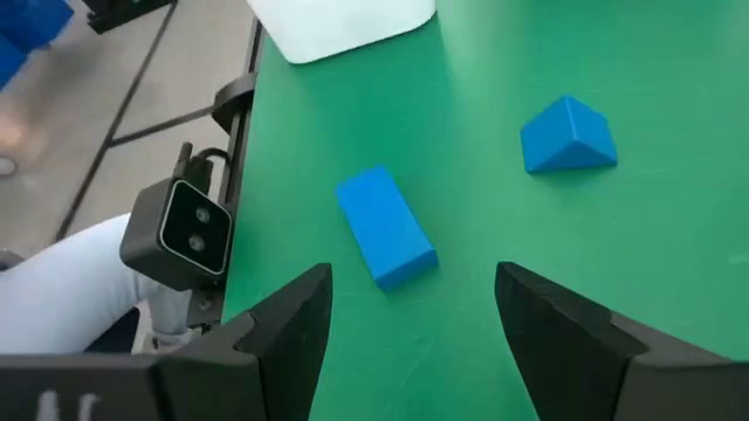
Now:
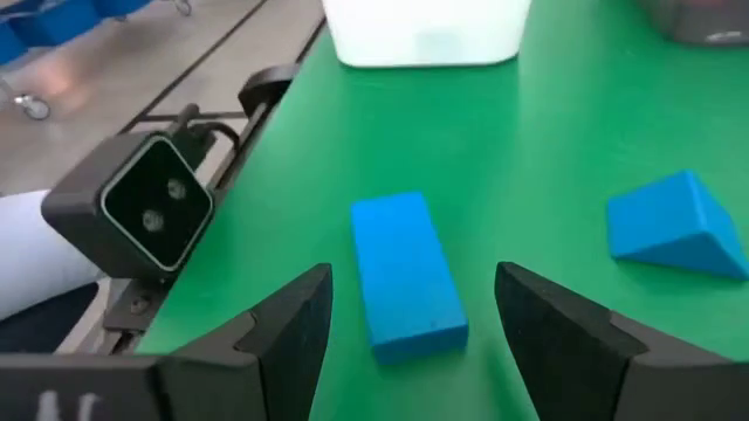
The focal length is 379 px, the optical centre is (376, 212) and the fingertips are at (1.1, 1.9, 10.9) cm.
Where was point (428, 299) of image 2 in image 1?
[404, 239]
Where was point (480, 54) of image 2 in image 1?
[404, 23]
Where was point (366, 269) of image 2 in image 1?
[358, 234]
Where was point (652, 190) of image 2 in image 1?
[546, 115]
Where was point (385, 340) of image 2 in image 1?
[382, 275]
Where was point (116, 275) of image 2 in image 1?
[183, 288]
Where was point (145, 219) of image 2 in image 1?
[191, 243]
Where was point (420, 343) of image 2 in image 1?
[406, 270]
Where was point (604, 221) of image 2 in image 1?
[520, 146]
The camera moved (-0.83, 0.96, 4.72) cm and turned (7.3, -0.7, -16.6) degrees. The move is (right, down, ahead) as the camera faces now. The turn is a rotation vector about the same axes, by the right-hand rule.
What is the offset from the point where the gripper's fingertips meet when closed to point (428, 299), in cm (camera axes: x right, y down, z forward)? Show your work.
Same point in image 1: (404, 239)
Lens distortion: small
Without the rotation = (404, 239) rotated by (-7.3, 0.7, 16.6) degrees = (393, 295)
Disparity in x = 393 - 428 = -35 px
Pixels from centre = 393 - 376 = 17 px
Depth = (focal length × move right - pixels from centre × move ahead) / disparity = (379 × (-0.83) - 17 × 4.72) / (-35) = (-314.57 - 80.24) / (-35) = -394.81 / (-35) = 11.3 cm
Right of the camera = (x - centre x) × depth / focal length = (428 - 376) × 11.3 / 379 = 1.6 cm
Down from the camera = (y - centre y) × depth / focal length = (299 - 212) × 11.3 / 379 = 2.6 cm
Offset = (right, down, depth) - fingertips = (1.6, 2.6, 11.3) - (1.1, 1.9, 10.9) = (0.5, 0.7, 0.4) cm
Would the fingertips close on that exact spot? yes
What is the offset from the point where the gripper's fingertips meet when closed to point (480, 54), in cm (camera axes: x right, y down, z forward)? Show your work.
Same point in image 1: (404, 23)
Lens distortion: small
Without the rotation = (404, 23) rotated by (-7.3, 0.7, 16.6) degrees = (451, 95)
Disparity in y = 95 - 54 = 41 px
Pixels from centre = 95 - 212 = -117 px
Depth = (focal length × move down - pixels from centre × move ahead) / disparity = (379 × 0.96 - (-117) × 4.72) / 41 = (363.84 - (-552.24)) / 41 = 916.08 / 41 = 22.3 cm
Right of the camera = (x - centre x) × depth / focal length = (480 - 376) × 22.3 / 379 = 6.1 cm
Down from the camera = (y - centre y) × depth / focal length = (54 - 212) × 22.3 / 379 = -9.3 cm
Offset = (right, down, depth) - fingertips = (6.1, -9.3, 22.3) - (1.1, 1.9, 10.9) = (5.0, -11.2, 11.4) cm
Would the fingertips close on that exact spot? no
